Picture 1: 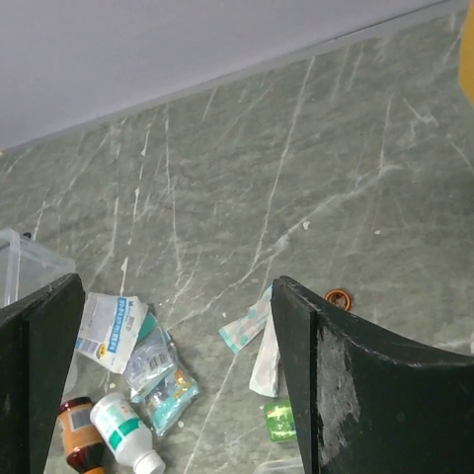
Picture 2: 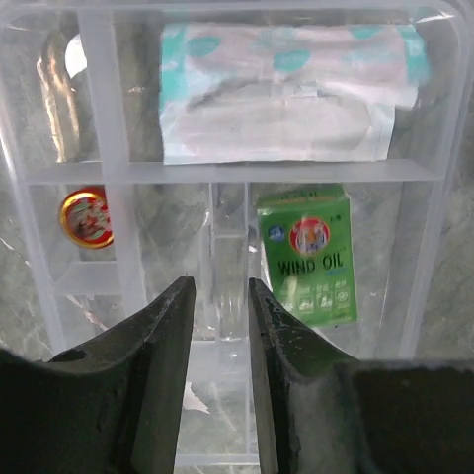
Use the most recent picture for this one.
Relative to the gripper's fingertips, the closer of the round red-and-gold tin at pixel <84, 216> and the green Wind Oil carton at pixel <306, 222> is the green Wind Oil carton.
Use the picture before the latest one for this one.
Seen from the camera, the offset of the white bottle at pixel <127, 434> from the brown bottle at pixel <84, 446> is 5.3 cm right, 2.7 cm up and 2.5 cm back.
